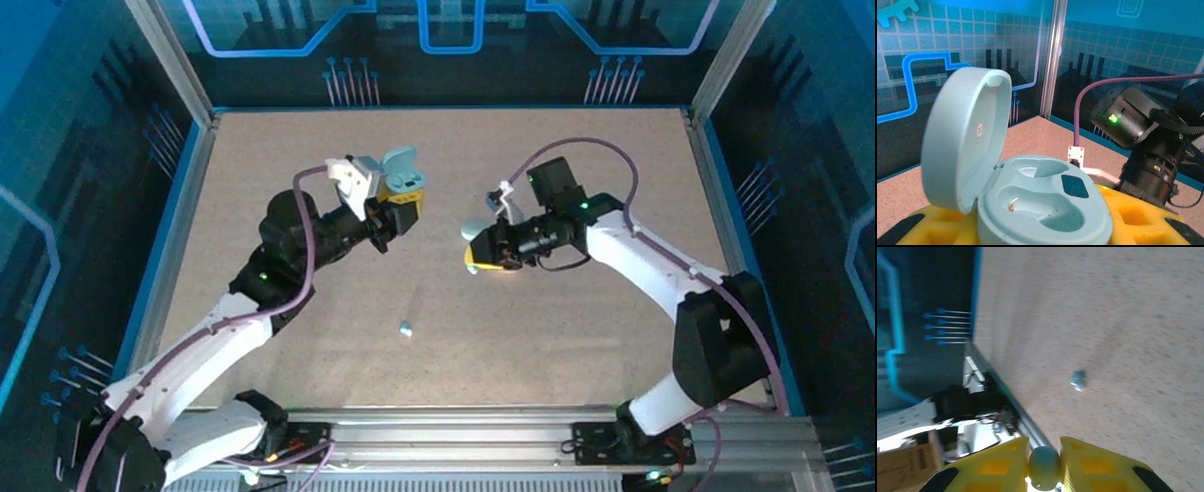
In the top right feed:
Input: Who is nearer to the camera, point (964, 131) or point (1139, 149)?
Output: point (964, 131)
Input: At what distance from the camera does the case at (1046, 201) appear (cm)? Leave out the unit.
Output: 6.2
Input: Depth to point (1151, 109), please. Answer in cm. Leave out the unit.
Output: 23.2
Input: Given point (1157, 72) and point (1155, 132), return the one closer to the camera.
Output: point (1155, 132)
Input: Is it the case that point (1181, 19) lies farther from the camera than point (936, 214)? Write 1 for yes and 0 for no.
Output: 1
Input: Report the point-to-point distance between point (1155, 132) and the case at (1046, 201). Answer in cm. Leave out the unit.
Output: 23.9
